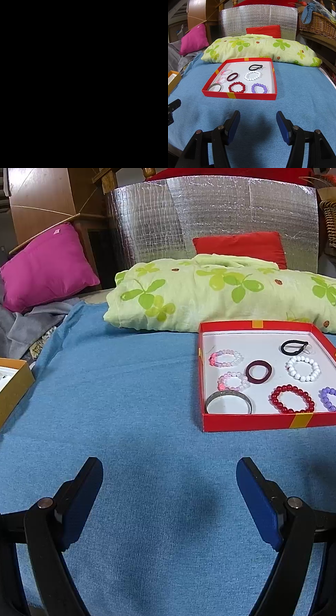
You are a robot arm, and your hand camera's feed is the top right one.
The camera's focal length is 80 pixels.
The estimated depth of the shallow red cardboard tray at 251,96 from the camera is 234 millimetres.
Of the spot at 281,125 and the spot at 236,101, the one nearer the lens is the spot at 281,125.
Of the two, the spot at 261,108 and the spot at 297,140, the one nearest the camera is the spot at 297,140.
